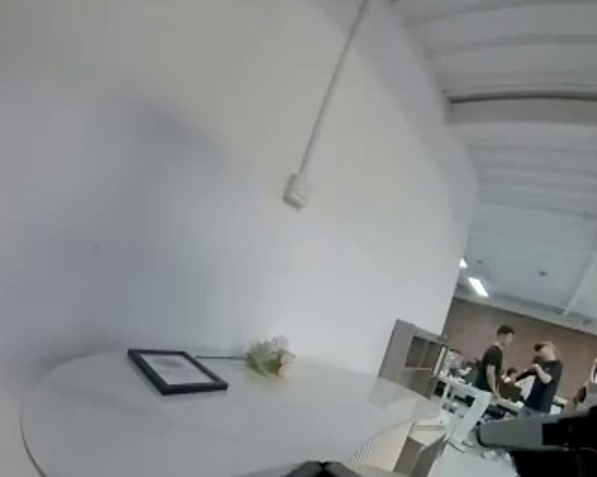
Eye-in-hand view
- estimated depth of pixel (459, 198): 2197 millimetres
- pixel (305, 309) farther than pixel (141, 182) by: 406 millimetres
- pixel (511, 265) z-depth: 4205 millimetres
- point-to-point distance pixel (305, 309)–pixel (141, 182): 729 millimetres
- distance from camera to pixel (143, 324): 682 millimetres
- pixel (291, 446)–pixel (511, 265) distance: 5359 millimetres
